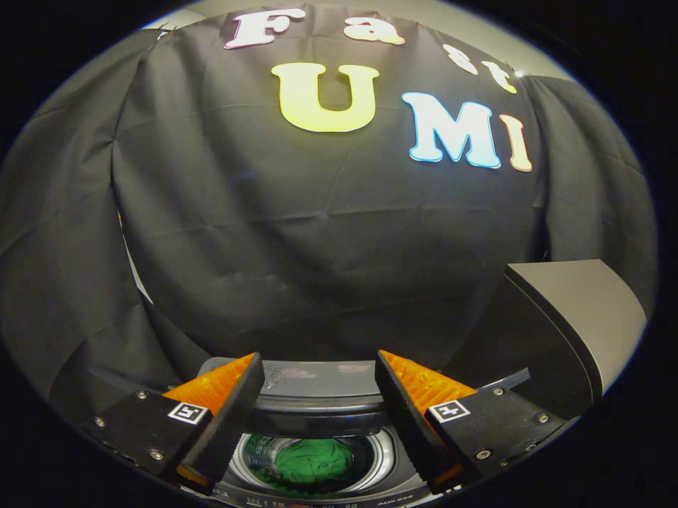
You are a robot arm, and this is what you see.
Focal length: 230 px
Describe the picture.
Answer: A two-fingered gripper is held over a round opening with green fabric inside, in front of a black cloth backdrop with colourful letters on it.
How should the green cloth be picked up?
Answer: Pinch a loose fold gently between the two fingers and lift it slowly so it doesn't snag.
Can you tell how far point <232, 207> is from the camera? Tell me briefly.
Answer: Looks like 561 mm.
between the black cloth wall @ <318, 232> and point <474, 336> which is further from camera
Tell me briefly.
Answer: Looks like the black cloth wall @ <318, 232>.
From the camera, how far is point <254, 343>? Tell me briefly.
Answer: Depth: 712 mm.
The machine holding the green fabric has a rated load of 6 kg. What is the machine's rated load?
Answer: 6 kg
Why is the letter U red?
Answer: The letter U isn't red; it is yellow-green.
